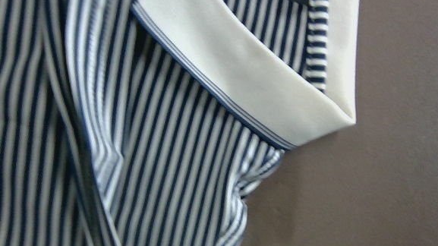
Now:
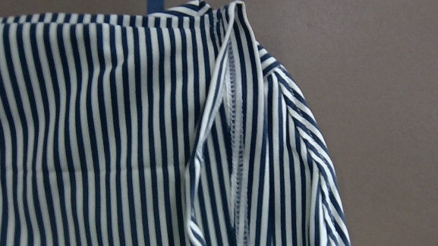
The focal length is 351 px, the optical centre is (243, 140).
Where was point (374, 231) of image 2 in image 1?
out of view
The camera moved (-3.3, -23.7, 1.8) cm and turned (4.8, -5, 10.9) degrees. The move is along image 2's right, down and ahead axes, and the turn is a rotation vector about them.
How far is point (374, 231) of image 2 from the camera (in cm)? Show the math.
Same point in image 1: out of view, so can't triangulate
Estimated depth ≈ 20.1 cm
